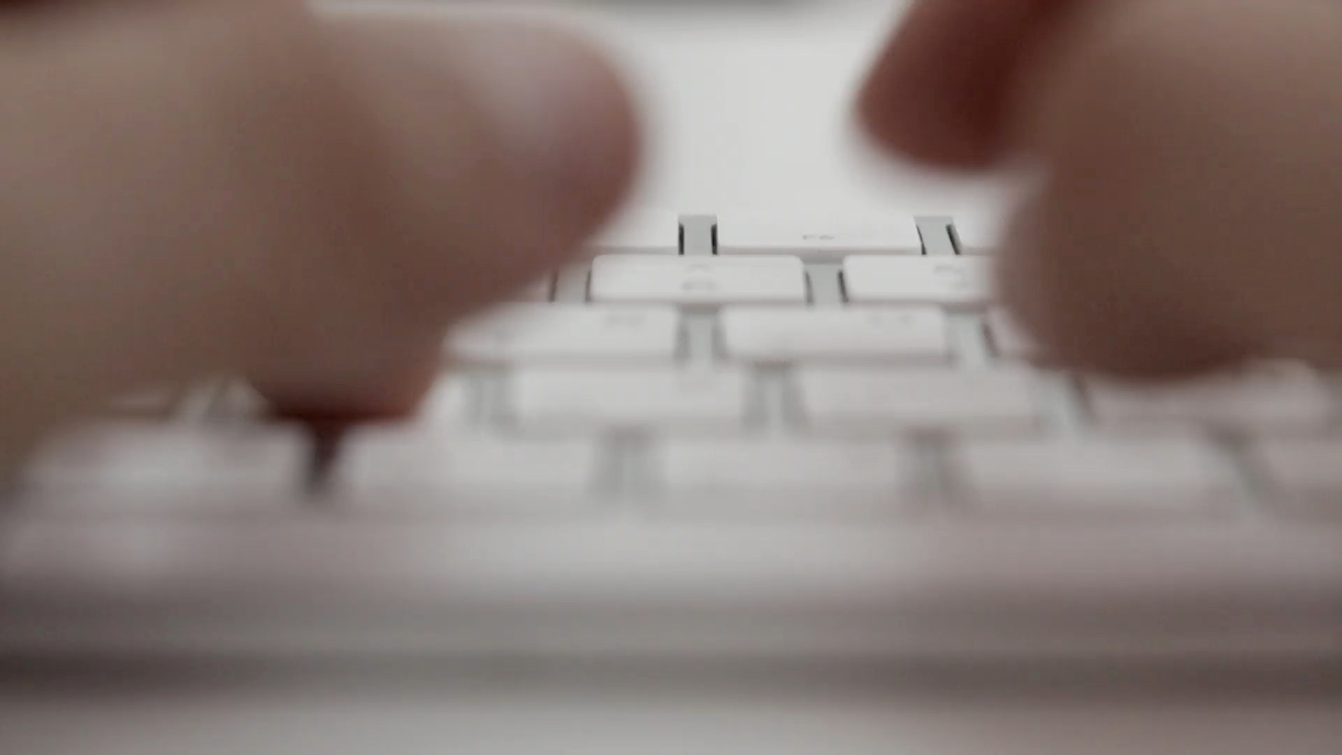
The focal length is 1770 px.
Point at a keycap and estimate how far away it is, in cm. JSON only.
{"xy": [166, 468], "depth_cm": 10.0}
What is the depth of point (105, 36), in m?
0.085
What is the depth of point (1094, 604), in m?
0.092
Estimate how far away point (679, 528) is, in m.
0.096
